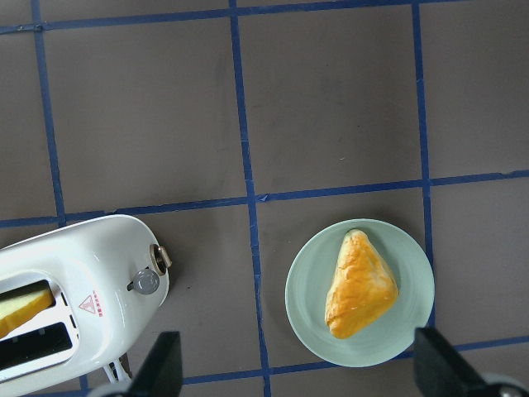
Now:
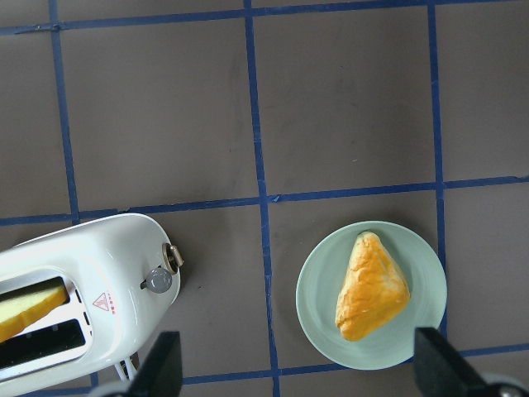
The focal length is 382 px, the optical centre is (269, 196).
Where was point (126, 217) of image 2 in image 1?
[113, 219]
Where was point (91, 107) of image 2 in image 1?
[76, 108]
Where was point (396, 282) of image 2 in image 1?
[384, 279]
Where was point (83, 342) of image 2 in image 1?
[70, 346]
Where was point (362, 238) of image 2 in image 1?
[350, 236]
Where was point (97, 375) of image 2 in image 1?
[86, 377]
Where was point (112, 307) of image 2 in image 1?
[99, 309]
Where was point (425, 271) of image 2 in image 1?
[412, 268]
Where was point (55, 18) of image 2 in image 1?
[38, 19]
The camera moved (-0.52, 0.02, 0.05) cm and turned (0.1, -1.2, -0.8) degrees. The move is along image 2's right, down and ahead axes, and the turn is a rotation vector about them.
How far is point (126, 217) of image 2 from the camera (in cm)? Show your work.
In image 1: (113, 219)
Lens distortion: small
Corrected for the turn = (113, 219) rotated by (-0.1, 1.2, 0.8) degrees = (122, 217)
Shift in x = 122 - 126 = -4 px, too small to triangulate
Depth by eye ≈ 46.1 cm
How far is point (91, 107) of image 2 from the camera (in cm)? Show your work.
In image 1: (76, 108)
Lens distortion: small
Corrected for the turn = (76, 108) rotated by (-0.1, 1.2, 0.8) degrees = (87, 107)
Shift in x = 87 - 91 = -4 px, too small to triangulate
Depth by eye ≈ 48.8 cm
